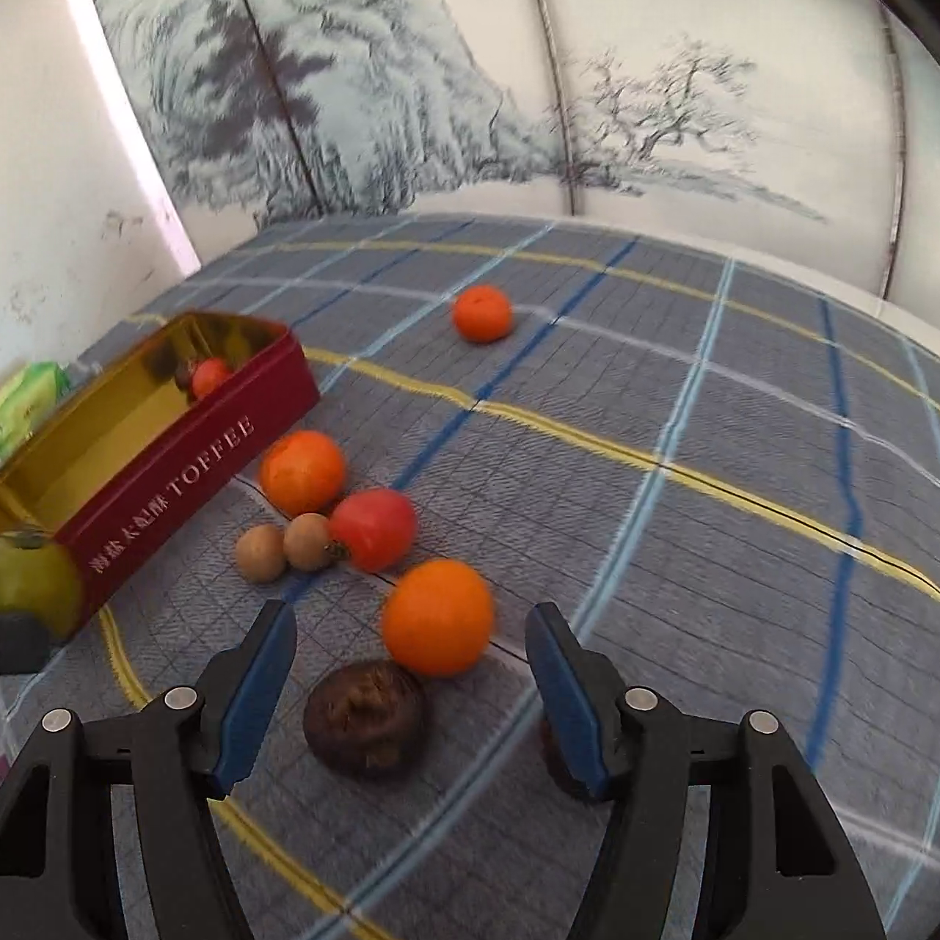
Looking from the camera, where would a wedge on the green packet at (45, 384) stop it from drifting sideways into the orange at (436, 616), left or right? right
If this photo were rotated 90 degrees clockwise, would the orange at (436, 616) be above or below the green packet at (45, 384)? below
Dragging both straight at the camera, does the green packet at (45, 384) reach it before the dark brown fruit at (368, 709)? no
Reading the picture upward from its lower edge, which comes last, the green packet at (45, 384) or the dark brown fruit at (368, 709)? the green packet
